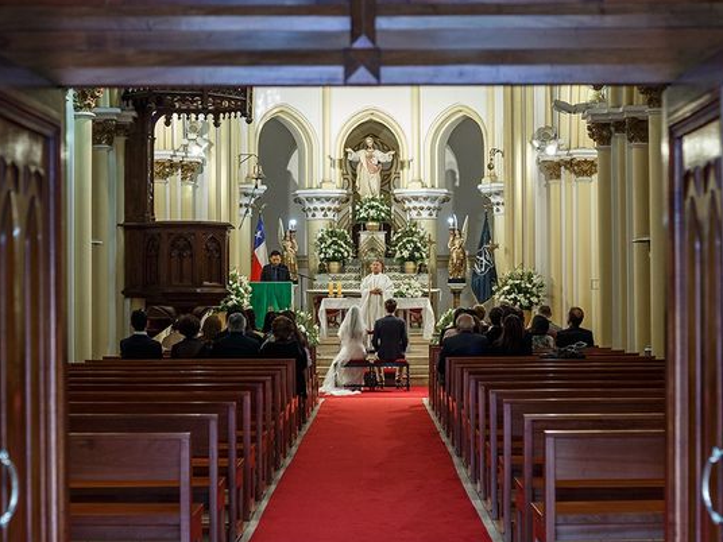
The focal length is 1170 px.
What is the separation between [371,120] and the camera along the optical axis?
30285mm

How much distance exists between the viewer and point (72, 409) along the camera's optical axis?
6.61 metres

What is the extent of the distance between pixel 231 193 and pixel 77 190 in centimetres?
1374

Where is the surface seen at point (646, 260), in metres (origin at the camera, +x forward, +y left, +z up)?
(14.19, -3.45, 0.12)

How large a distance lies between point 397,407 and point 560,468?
9.48 m

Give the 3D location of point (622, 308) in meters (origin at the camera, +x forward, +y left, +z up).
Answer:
(15.37, -3.42, -0.49)

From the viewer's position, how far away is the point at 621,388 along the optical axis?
7.85m

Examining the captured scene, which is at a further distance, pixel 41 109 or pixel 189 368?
pixel 189 368

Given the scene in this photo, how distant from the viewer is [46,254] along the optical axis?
13.1 feet

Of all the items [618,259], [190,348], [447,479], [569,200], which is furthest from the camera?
[569,200]

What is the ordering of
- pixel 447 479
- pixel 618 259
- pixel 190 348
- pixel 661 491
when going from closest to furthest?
1. pixel 661 491
2. pixel 447 479
3. pixel 190 348
4. pixel 618 259

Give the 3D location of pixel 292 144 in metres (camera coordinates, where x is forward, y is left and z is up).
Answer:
(31.73, 1.88, 3.42)

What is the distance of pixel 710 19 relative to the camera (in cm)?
384

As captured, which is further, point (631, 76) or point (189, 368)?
point (189, 368)

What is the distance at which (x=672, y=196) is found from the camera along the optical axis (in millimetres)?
3913

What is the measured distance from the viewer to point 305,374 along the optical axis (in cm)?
1306

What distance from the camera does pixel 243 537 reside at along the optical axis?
7.11 meters

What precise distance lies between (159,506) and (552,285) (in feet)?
56.5

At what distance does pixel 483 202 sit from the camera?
3188 cm

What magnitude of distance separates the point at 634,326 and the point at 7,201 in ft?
39.7

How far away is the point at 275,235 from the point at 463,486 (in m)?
23.4

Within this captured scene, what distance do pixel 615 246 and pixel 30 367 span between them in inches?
494
